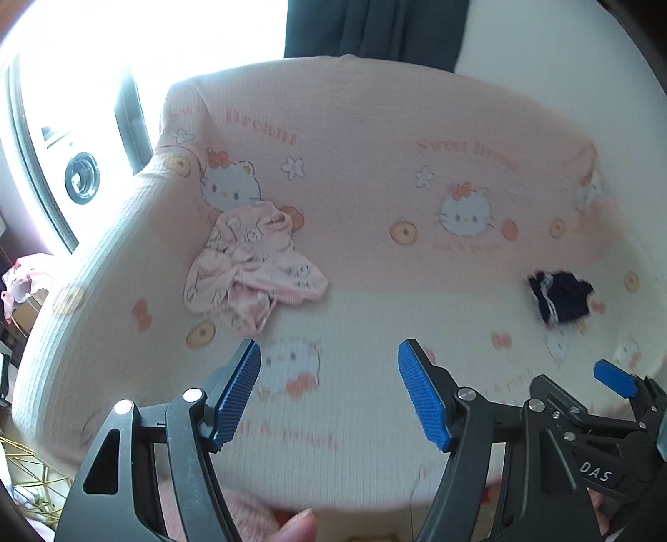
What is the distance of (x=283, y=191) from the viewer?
55.1 centimetres

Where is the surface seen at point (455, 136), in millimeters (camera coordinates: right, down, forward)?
(293, -334, 484)

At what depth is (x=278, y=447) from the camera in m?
0.301

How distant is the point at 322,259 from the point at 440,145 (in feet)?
1.266

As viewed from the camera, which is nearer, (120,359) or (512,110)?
(120,359)

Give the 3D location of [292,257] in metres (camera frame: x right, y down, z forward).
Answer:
(-0.078, -0.042, 0.514)

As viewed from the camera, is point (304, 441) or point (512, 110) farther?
point (512, 110)

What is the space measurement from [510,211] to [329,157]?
1.727 ft

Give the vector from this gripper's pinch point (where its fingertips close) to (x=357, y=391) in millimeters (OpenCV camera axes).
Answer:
(42, 140, 237)

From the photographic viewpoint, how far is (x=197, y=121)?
0.427 metres

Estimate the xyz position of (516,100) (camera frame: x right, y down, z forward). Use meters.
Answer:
(0.481, -0.458, 0.406)

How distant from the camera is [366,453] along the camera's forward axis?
0.301 metres

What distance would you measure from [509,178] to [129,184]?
88.3cm

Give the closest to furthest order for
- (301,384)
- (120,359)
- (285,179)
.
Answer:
(120,359), (301,384), (285,179)

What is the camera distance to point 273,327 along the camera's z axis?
437 millimetres

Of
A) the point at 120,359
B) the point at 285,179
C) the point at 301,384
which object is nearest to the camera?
the point at 120,359

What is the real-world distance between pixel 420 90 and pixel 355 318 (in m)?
0.506

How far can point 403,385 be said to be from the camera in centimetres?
37.3

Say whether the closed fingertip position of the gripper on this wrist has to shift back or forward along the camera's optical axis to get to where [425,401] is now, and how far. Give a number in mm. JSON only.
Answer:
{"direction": "back", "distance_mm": 50}

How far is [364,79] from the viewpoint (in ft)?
1.357

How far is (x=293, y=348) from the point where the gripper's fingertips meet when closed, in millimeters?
301

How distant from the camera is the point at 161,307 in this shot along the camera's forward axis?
0.359 metres

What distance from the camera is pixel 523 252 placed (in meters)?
0.588

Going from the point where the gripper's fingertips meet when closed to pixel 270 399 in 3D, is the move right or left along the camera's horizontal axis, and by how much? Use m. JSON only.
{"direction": "left", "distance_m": 0.091}

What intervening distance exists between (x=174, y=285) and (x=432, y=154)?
1.989ft

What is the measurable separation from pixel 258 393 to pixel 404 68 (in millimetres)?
681

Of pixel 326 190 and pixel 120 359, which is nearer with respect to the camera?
pixel 120 359
